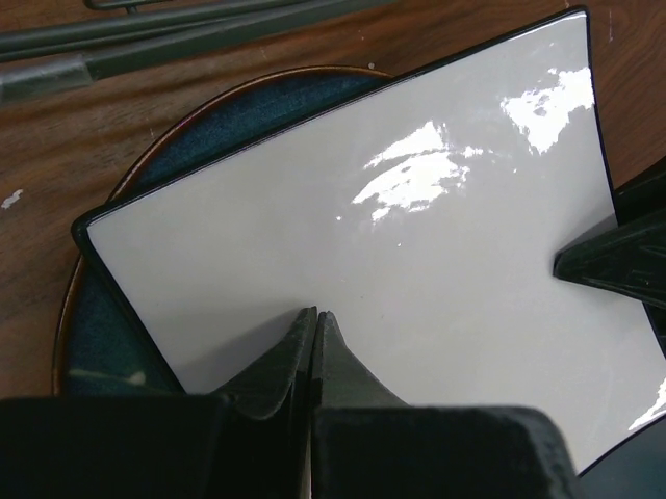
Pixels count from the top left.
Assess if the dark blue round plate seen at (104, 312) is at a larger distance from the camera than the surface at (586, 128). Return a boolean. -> false
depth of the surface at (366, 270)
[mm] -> 160 millimetres
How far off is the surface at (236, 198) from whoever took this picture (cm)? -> 13.8 centimetres
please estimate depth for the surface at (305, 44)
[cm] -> 19.8 centimetres
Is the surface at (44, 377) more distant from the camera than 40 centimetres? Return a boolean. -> false
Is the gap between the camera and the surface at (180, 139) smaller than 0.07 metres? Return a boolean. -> false
